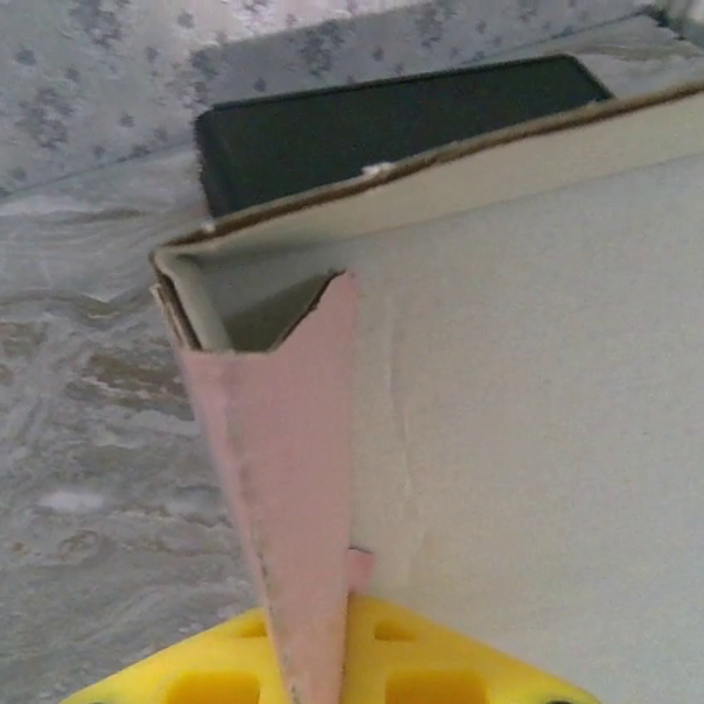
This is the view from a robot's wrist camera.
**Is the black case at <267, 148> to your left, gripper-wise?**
yes

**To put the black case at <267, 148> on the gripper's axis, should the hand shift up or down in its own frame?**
up

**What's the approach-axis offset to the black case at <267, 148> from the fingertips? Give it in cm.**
approx. 36.5 cm

